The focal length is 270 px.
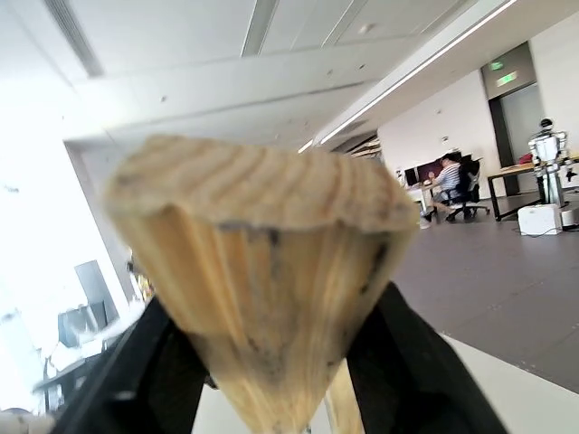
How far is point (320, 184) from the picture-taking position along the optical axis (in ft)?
0.193

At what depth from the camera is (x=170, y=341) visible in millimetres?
62

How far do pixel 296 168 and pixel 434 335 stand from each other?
48 millimetres

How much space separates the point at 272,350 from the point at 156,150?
2.10 inches

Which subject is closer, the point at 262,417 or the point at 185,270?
the point at 185,270

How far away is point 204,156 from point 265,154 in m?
0.014

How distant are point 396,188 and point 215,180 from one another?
0.130 ft

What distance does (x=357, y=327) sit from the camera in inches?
2.59

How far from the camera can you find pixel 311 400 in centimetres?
8.1

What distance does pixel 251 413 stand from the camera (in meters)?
0.088

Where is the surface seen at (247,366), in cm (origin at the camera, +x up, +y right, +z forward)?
(-3.1, -0.9, 6.9)

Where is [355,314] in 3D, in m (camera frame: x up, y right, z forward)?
(-0.017, 0.016, 0.063)

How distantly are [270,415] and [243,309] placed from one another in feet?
0.159

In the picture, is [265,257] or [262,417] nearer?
[265,257]

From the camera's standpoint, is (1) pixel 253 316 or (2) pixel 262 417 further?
(2) pixel 262 417

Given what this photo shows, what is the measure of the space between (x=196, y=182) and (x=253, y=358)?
0.142 ft

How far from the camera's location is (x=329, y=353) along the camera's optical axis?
68mm

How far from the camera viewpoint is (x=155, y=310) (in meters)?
0.065

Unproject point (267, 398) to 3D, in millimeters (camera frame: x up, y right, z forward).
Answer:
(-44, -5, 77)

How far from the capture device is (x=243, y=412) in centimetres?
9.0

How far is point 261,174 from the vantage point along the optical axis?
0.197 feet
